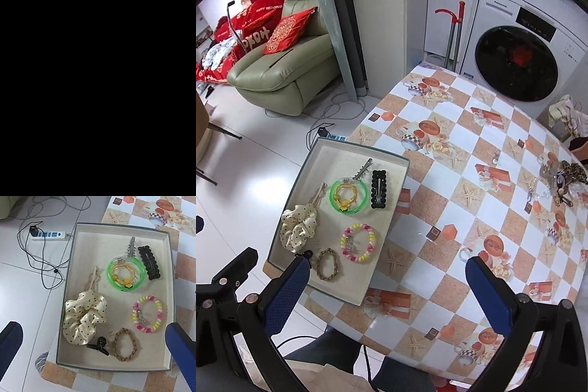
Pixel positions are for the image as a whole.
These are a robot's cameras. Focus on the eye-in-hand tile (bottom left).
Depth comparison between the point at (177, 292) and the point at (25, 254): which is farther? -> the point at (25, 254)
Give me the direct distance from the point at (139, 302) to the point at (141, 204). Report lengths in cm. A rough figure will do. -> 26 cm
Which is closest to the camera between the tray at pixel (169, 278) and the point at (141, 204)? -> the tray at pixel (169, 278)
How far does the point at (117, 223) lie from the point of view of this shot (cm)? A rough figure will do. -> 38 cm
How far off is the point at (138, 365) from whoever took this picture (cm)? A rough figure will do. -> 31 cm
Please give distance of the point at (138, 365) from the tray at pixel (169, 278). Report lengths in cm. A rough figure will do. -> 18 cm
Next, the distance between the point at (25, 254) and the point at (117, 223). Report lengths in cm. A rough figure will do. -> 77 cm
